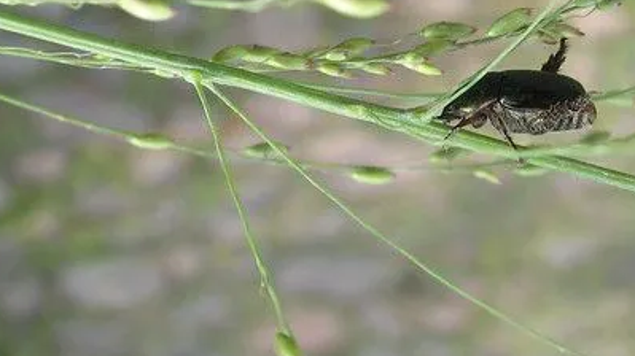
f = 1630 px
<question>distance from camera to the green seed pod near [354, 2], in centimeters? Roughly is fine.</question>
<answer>10 centimeters</answer>
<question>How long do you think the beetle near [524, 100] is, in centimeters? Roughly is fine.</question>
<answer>1 centimeter</answer>
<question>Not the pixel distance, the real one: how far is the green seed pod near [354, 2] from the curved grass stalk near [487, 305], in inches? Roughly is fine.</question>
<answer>1 inch</answer>
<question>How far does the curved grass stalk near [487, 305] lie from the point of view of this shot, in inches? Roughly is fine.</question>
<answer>4 inches</answer>
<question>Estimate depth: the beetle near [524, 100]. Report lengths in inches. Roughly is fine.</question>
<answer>5 inches</answer>
